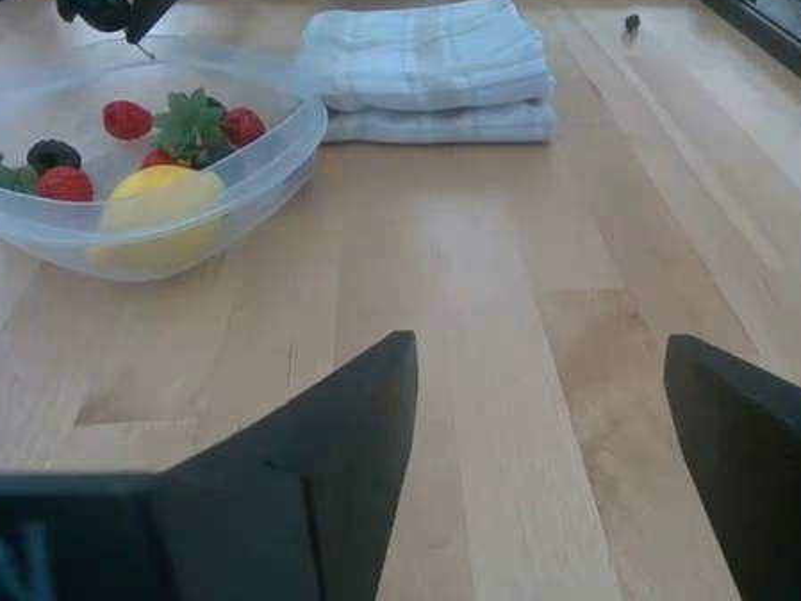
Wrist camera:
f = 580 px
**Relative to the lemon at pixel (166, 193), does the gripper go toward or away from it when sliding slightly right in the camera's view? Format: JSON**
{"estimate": "away from"}

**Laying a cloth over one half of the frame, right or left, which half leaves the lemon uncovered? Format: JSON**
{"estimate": "right"}

